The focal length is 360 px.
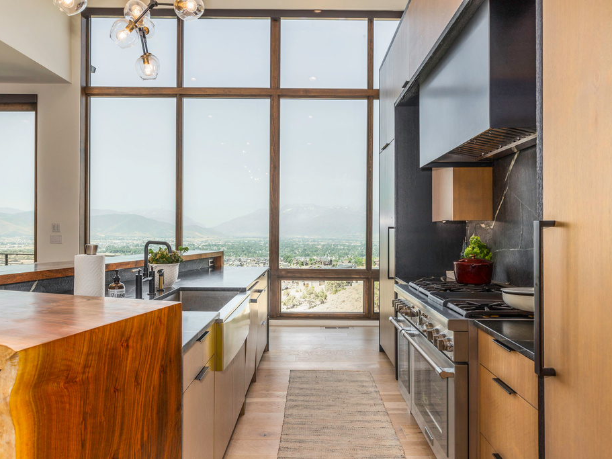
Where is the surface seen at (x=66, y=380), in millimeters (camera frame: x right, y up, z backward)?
(-325, -205, -495)

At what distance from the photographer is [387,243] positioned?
3.08m

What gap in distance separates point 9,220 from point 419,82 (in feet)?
15.7

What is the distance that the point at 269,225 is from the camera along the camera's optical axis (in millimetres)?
4442

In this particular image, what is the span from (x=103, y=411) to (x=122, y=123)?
4.57 metres

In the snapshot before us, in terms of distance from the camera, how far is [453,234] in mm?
2770

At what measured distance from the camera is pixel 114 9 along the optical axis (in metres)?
4.30

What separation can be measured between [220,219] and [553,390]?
3.96m

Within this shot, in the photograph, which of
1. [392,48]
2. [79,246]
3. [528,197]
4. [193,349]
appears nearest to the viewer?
[193,349]

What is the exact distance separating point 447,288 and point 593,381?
4.03 feet

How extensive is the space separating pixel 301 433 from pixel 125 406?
1702 millimetres

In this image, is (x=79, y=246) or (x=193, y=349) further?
(x=79, y=246)

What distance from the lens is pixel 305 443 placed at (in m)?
1.96

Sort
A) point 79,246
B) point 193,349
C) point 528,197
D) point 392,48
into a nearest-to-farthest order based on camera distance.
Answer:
point 193,349 → point 528,197 → point 392,48 → point 79,246

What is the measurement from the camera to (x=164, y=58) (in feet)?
14.4

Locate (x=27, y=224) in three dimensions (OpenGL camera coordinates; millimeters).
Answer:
(-3332, 57, -4353)

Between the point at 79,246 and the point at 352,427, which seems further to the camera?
the point at 79,246

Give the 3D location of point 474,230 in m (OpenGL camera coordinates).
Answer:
(1.23, -0.01, -2.63)

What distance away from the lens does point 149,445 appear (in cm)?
69

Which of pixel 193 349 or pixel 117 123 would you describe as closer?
pixel 193 349

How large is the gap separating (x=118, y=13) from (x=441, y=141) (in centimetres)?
431

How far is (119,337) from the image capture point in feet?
1.94

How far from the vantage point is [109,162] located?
174 inches
